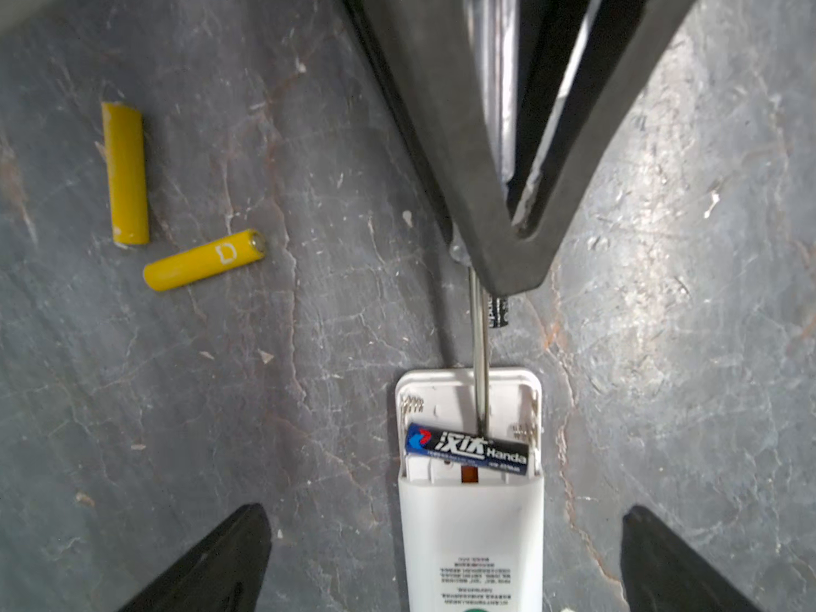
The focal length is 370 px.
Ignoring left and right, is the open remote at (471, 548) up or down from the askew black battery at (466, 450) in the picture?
Down.
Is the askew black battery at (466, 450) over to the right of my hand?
Yes.
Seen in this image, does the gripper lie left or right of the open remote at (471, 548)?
Left.
